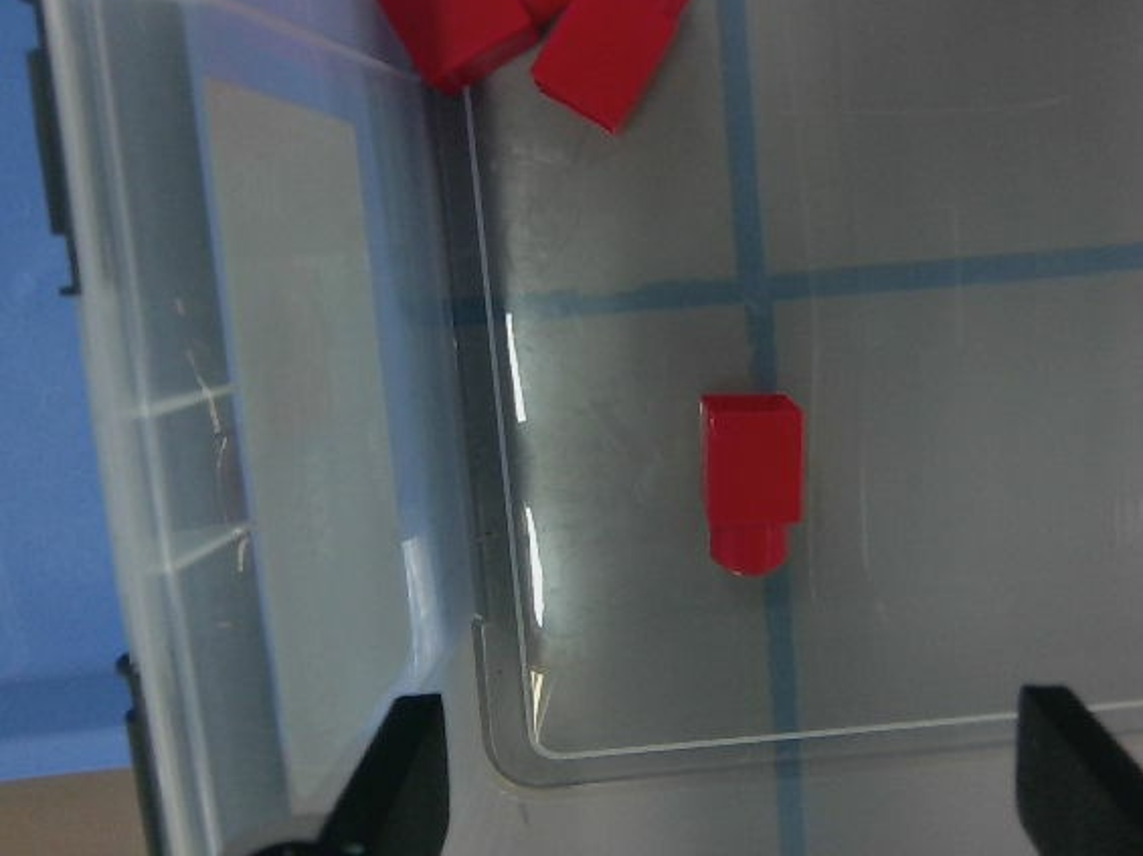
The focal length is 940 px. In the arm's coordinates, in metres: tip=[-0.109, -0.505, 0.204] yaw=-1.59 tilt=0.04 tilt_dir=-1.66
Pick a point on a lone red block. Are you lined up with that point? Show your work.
Lone red block: pixel (753, 476)
Going straight down, the gripper lands at: (670, 476)
Offset right in the picture ≈ 0.025 m
Offset up in the picture ≈ 0.007 m
Picture right, in the arm's axes = (cos(yaw), sin(yaw)) = (cos(-1.59), sin(-1.59)) = (-0.019, -1.000)
Picture up, in the arm's axes = (-sin(yaw), cos(yaw)) = (1.000, -0.019)
Move = offset right × picture right + offset up × picture up = 0.025 × (-0.019, -1.000) + 0.007 × (1.000, -0.019) = (0.007, -0.025) m
Goal = tip + move = (-0.109, -0.505) + (0.007, -0.025) = (-0.102, -0.530) m
Length of the move = √(0.007² + (-0.025)²) = 0.026 m
Lined up (within 0.02 m)? 0.026 ≥ 0.02, so no
